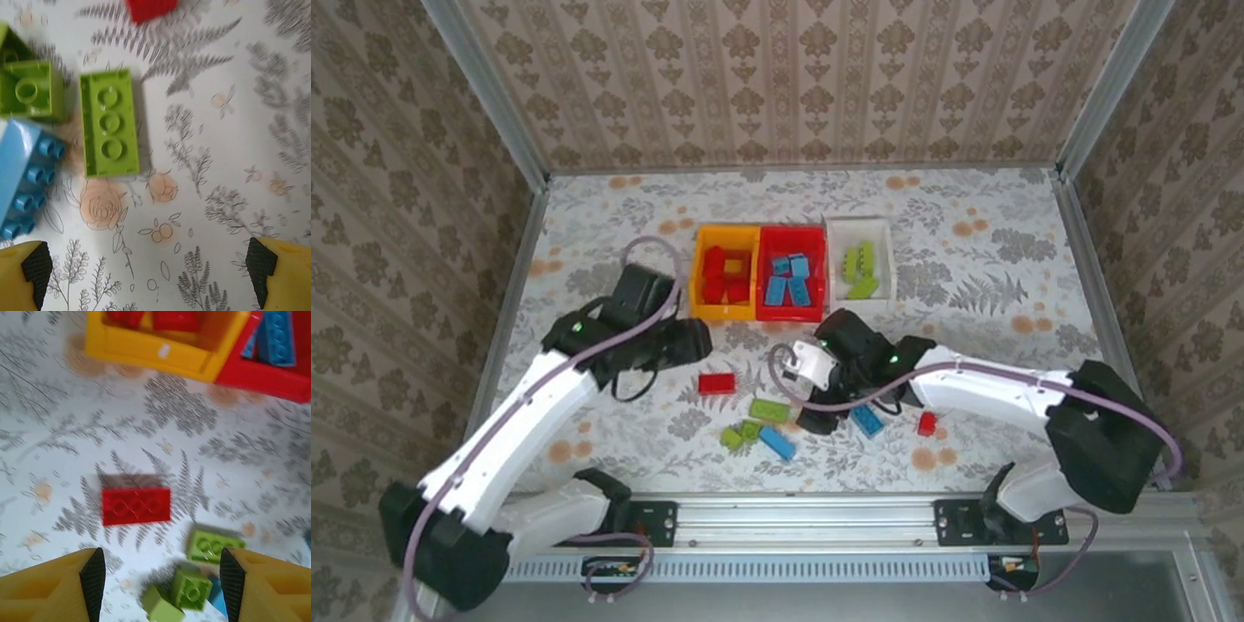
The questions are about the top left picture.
Straight-line range from the fingertips to the long green brick seen at [110, 124]: 83 mm.
